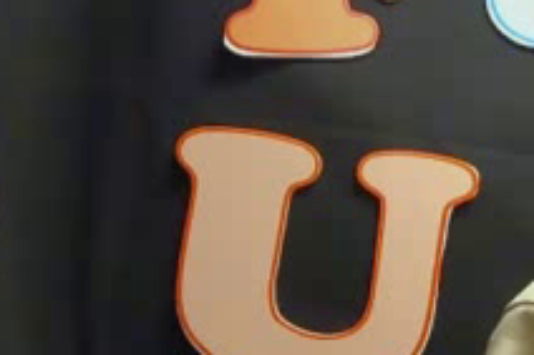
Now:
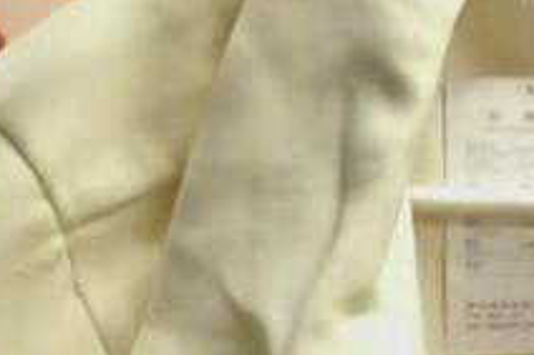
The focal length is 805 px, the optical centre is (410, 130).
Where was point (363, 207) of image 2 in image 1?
out of view
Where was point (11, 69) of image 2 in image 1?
out of view
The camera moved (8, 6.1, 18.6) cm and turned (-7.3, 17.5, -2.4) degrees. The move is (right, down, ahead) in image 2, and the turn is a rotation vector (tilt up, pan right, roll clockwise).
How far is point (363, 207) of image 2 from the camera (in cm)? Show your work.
In image 1: out of view, so can't triangulate
Depth ≈ 19.4 cm
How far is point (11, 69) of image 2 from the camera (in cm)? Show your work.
In image 1: out of view, so can't triangulate
Depth ≈ 23.4 cm
